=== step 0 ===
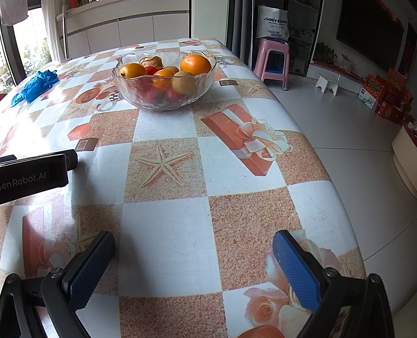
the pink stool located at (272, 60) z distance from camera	139cm
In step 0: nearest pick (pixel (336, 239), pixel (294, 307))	pixel (294, 307)
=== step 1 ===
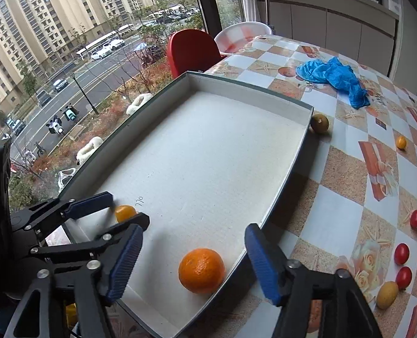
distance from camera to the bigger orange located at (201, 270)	12cm
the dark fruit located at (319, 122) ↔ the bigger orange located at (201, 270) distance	22cm
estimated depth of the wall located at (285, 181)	15cm
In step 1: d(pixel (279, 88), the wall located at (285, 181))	21cm
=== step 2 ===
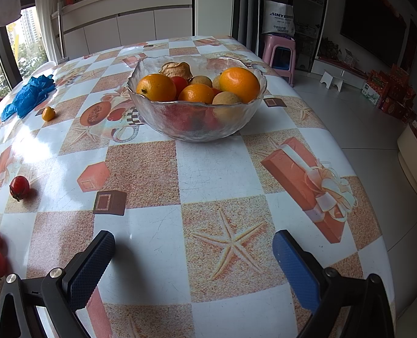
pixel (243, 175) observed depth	14cm
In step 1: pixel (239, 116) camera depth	25cm
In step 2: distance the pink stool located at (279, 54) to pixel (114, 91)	157cm
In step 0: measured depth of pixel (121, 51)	42cm
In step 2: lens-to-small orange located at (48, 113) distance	18cm
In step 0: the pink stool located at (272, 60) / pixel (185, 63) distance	159cm
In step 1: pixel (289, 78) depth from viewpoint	31cm
